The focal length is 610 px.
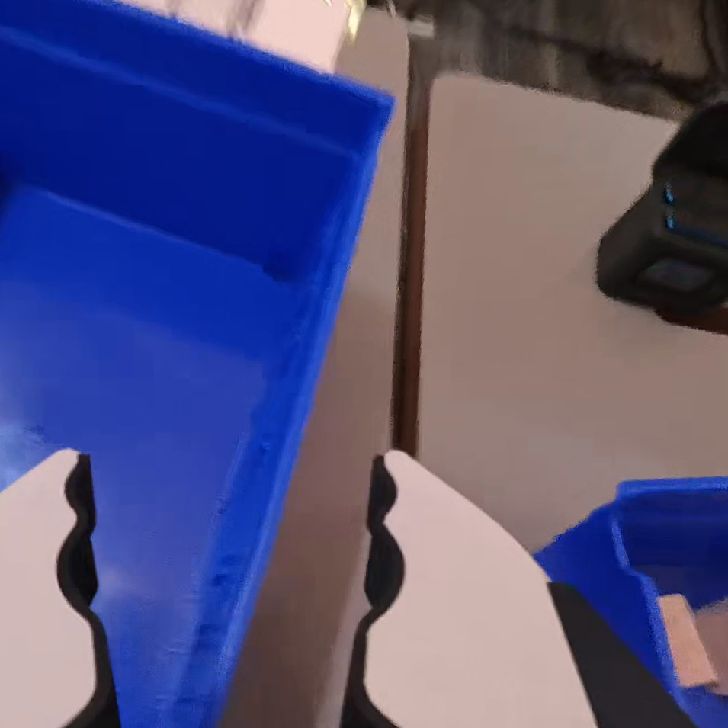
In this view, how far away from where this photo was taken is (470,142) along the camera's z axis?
0.476 m

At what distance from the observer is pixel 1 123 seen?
29.3cm

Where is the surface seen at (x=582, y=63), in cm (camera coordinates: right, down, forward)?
(49.1, -70.1, 188.6)

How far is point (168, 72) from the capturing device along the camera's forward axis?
0.887 feet

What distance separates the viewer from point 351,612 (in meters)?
0.274

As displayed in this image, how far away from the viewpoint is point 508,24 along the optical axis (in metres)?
1.877

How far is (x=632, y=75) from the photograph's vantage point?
191.7 centimetres

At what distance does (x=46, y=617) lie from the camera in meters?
0.071

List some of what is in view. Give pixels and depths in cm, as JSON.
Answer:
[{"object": "empty blue bin", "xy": [133, 91], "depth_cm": 27.6}]

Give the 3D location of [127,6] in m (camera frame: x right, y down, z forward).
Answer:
(-0.095, -0.132, 0.254)

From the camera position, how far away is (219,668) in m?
0.143
